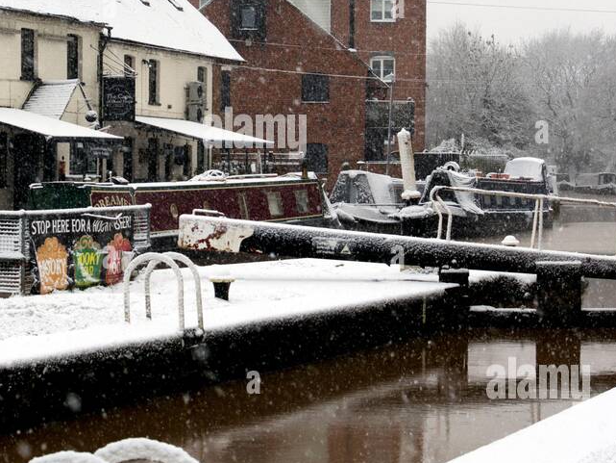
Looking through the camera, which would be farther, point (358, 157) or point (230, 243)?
point (358, 157)

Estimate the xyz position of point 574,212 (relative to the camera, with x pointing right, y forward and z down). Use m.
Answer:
(10.94, 52.06, -0.80)

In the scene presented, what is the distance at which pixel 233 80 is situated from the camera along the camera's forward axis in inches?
1859

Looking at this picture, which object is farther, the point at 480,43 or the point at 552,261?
the point at 480,43

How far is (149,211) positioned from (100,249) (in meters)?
2.30

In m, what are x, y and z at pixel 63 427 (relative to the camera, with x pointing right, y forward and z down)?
(-2.00, 10.28, 1.61)

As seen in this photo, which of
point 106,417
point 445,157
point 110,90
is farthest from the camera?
point 445,157

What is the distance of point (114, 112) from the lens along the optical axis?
34351 mm

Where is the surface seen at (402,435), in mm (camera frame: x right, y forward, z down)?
(812, 10973, 1760)

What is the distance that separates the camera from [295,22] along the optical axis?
48.2 meters

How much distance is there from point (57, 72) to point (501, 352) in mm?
20504

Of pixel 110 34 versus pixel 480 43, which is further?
pixel 480 43

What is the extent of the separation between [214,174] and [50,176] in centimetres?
522

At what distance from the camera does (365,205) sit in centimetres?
3154

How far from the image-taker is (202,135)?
37.4m

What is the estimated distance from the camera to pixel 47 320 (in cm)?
1398

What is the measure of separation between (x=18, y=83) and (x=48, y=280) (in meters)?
16.1

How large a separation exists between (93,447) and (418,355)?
258 inches

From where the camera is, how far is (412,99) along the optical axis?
53173 mm

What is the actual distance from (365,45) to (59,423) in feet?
147

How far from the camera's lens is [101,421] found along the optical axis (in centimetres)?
1059

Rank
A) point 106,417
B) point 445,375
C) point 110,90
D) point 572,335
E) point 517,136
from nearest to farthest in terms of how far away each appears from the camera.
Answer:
point 106,417, point 445,375, point 572,335, point 110,90, point 517,136

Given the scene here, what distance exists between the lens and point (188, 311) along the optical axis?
1342 centimetres
